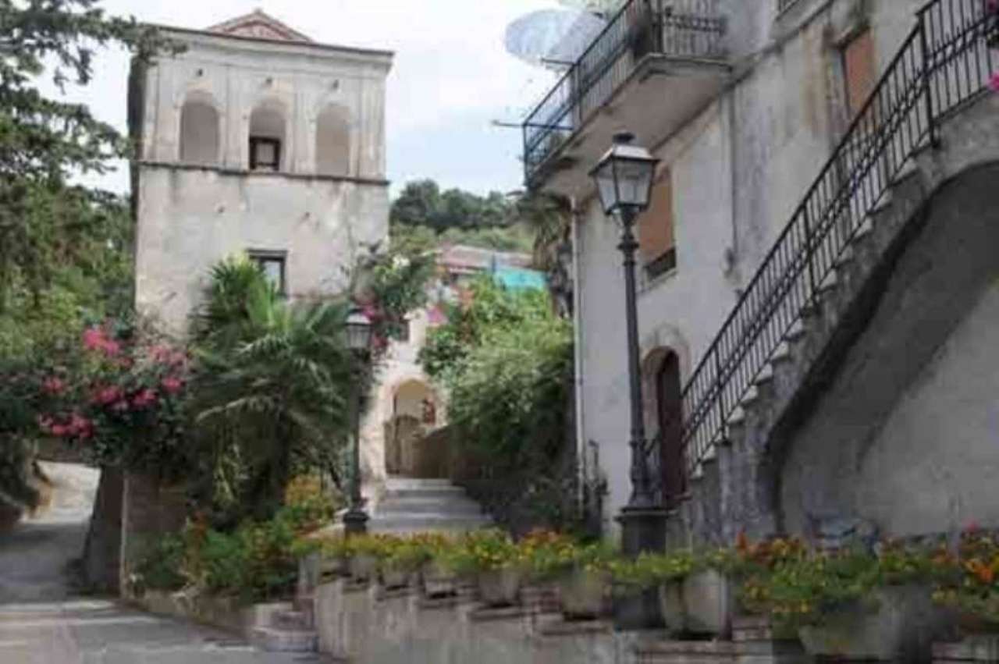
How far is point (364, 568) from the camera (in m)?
12.117
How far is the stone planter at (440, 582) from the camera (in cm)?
985.9
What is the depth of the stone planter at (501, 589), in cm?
853.9
